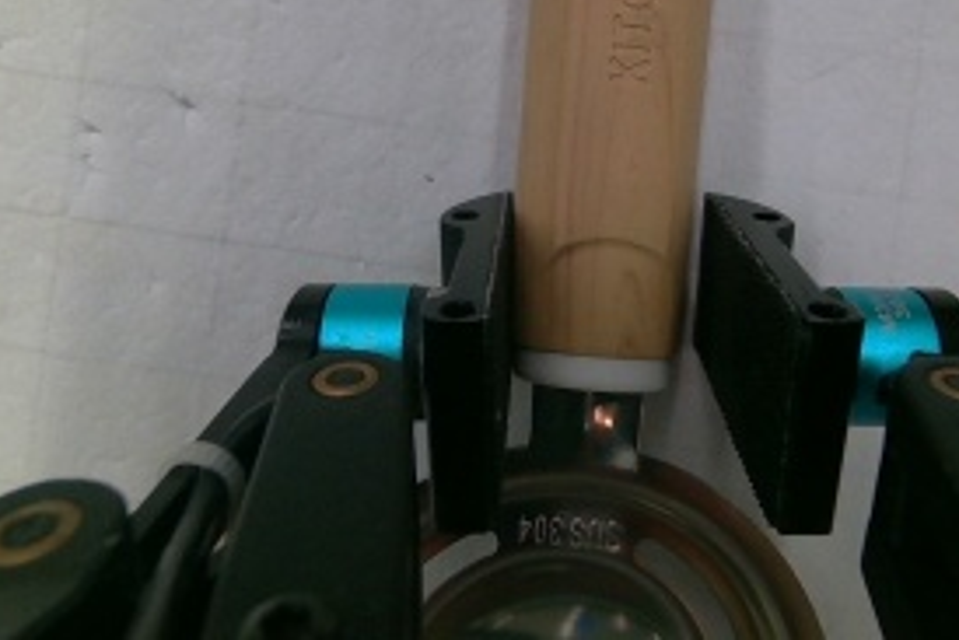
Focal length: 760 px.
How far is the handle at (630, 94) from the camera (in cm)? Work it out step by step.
Real size ~ 2.0 cm
Opposite edges: (525, 85), (699, 100)
Size in pixels = sqrt((699 - 525)**2 + (100 - 85)**2) = 175 px
Depth = focal length * real size / size in pixels = 760 * 2.0 / 175 = 8.7 cm
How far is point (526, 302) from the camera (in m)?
0.083
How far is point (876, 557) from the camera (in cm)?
6.7
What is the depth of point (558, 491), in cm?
8.0
